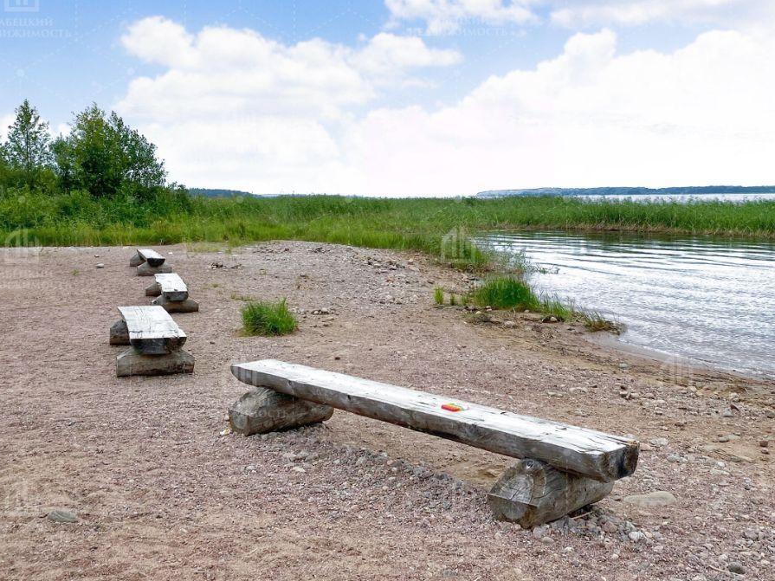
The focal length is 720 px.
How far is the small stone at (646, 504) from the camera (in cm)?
382.6
